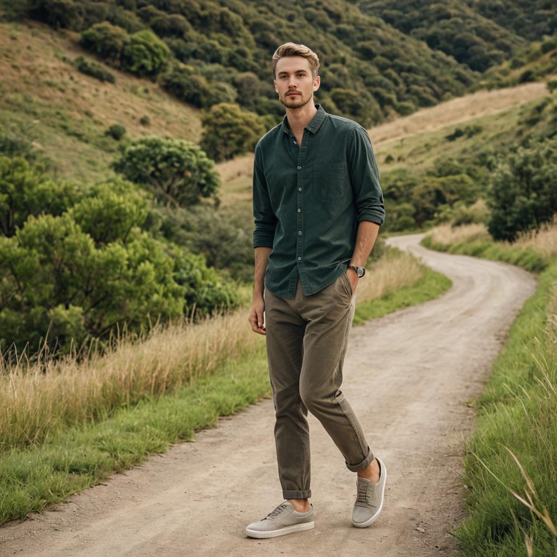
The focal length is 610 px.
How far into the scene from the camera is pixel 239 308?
11.2 m

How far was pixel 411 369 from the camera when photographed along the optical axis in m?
8.12

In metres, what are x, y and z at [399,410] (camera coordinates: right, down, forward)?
(1.22, 1.34, 6.16)

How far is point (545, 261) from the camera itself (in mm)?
19219

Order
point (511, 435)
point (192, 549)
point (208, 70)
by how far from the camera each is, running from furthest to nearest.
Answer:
point (208, 70)
point (511, 435)
point (192, 549)

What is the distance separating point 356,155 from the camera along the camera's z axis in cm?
320

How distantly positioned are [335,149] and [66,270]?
26.2 feet

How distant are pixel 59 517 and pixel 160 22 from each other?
2947 inches

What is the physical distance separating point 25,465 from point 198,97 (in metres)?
61.9

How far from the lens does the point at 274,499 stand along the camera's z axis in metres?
3.95

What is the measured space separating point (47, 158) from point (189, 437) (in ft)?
63.1

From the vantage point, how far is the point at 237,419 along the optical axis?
234 inches

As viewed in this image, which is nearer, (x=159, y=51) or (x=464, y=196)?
(x=464, y=196)

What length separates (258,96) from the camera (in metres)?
65.8

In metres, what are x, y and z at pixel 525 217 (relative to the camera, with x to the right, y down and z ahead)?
(10.06, -2.49, 24.78)

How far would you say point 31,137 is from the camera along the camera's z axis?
22.4 meters

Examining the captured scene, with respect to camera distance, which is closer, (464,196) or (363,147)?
(363,147)

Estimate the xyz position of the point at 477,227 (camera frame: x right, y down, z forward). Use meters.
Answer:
(10.17, -2.60, 31.16)

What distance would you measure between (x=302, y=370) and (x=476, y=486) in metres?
1.39

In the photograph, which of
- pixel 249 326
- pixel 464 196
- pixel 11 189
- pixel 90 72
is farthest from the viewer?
pixel 90 72

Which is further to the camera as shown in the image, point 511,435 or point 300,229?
point 511,435

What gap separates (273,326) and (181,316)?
23.3 feet

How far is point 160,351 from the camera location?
6.71 metres
